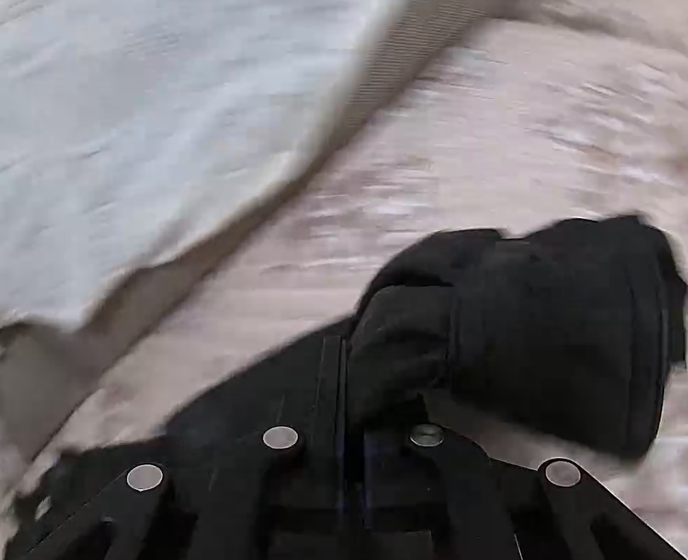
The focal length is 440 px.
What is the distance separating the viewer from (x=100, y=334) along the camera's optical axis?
0.449 m

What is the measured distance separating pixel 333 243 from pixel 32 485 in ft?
1.953

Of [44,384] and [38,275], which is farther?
[44,384]

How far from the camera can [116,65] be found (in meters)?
0.330

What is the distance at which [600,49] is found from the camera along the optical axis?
292mm

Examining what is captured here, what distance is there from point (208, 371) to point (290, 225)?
159 mm

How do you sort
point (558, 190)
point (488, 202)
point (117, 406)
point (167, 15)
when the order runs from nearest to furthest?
point (558, 190), point (488, 202), point (167, 15), point (117, 406)

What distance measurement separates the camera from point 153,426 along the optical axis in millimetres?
391

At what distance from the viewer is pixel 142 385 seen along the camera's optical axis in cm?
43.7

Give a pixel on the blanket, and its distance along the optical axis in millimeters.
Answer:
[102, 49], 320 millimeters

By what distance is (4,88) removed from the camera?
1.016 ft

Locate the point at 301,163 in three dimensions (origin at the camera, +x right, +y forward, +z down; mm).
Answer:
(-40, 401, -109)

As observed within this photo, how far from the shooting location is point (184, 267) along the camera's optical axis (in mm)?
424

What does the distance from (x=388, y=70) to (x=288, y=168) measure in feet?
0.468

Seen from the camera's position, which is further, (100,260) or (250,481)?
(100,260)

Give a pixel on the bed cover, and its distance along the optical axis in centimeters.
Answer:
(667,163), 21.2 centimeters

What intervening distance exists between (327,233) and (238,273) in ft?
0.363

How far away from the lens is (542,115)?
0.298m

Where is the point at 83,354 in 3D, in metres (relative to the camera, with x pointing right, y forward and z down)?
(-0.329, 0.478, 0.101)
